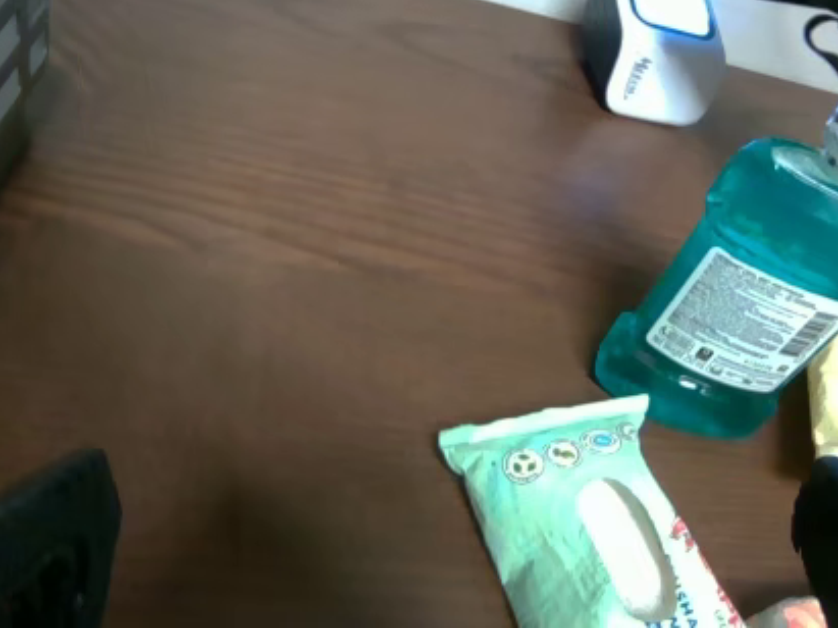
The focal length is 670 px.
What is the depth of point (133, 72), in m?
0.361
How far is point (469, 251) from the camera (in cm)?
34.2
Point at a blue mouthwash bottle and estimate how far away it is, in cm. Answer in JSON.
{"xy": [810, 239], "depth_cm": 22.2}
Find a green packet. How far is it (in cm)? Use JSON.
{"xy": [598, 559], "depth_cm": 20.4}
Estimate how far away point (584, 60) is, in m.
0.546
